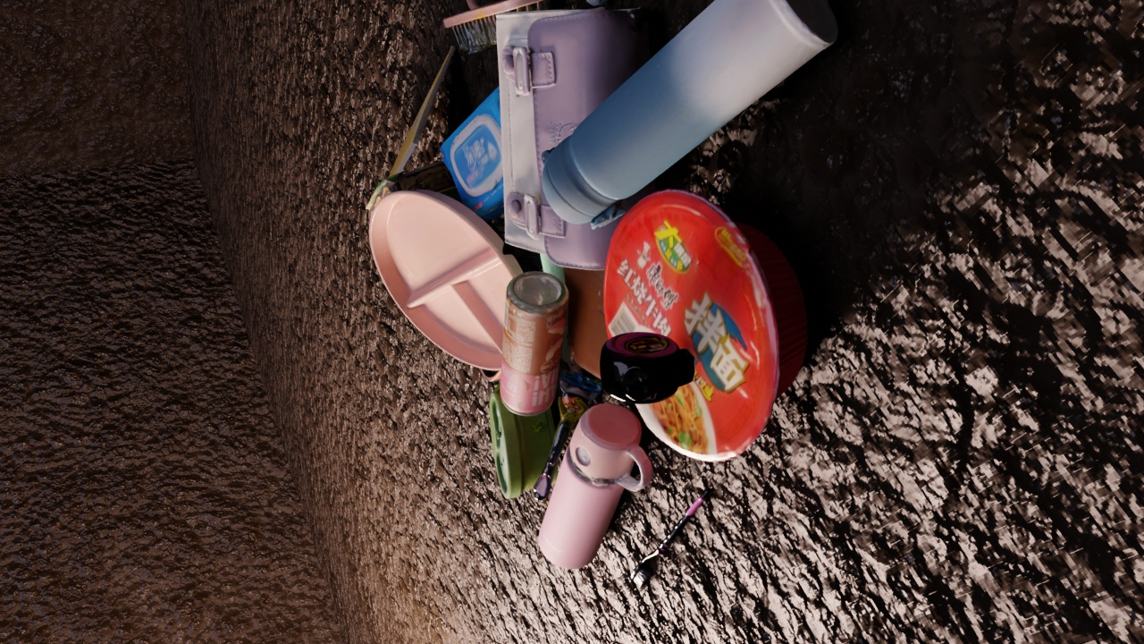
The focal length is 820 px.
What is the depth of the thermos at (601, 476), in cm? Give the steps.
Opposite edges: (630, 409), (567, 569)
Real size across the line of sight ≈ 16.7 cm
Size in the image = √((630 - 567)² + (569 - 409)²) = 172 px
Depth = focal length · real size / size in the image = 820 · 16.7 / 172 = 79.6 cm
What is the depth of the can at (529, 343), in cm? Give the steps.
Opposite edges: (539, 271), (526, 415)
Real size across the line of sight ≈ 13.9 cm
Size in the image = √((539 - 526)² + (415 - 271)²) = 145 px
Depth = focal length · real size / size in the image = 820 · 13.9 / 145 = 78.6 cm
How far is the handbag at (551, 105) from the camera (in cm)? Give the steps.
Opposite edges: (575, 9), (575, 269)
Real size across the line of sight ≈ 21.4 cm
Size in the image = 269 - 9 = 260 px
Depth = focal length · real size / size in the image = 820 · 21.4 / 260 = 67.5 cm
